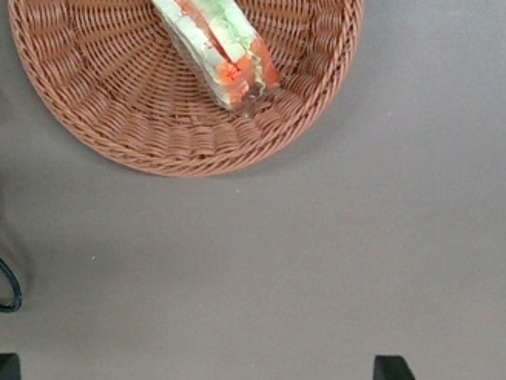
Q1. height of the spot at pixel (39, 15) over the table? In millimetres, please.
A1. Its height is 38 mm.

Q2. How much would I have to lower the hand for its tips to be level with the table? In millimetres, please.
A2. The tips are 413 mm up.

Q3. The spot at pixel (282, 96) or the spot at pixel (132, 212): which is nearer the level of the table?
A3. It's the spot at pixel (132, 212).

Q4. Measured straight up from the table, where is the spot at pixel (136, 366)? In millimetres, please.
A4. Its height is 0 mm.

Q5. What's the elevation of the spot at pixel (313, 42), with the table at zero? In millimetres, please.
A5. It's 21 mm up.

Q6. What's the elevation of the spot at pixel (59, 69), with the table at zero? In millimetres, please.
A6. It's 35 mm up.

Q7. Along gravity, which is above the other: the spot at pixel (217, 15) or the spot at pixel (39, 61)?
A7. The spot at pixel (217, 15) is higher.

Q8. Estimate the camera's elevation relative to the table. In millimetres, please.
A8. It's 562 mm up.

